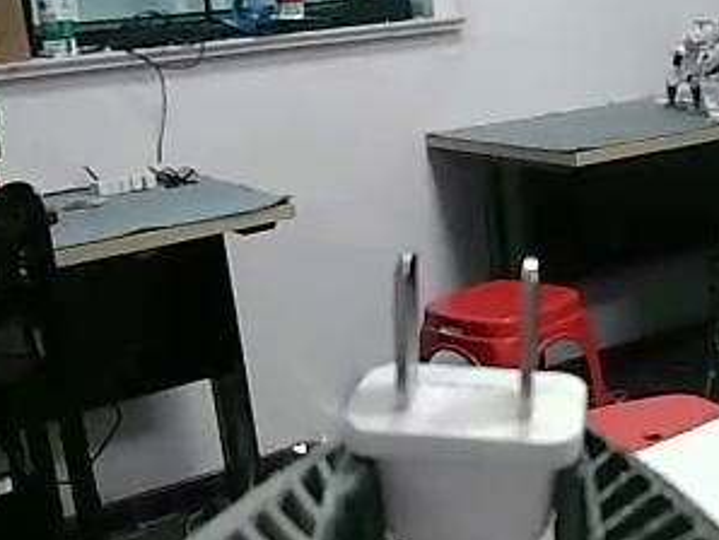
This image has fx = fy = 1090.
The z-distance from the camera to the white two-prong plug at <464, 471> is 0.12 meters.
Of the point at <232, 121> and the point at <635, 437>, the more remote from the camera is the point at <232, 121>.
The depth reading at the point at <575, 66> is 2.60 meters.
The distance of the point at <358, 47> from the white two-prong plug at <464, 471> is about 2.30 meters.
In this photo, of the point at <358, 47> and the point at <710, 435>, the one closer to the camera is the point at <710, 435>.
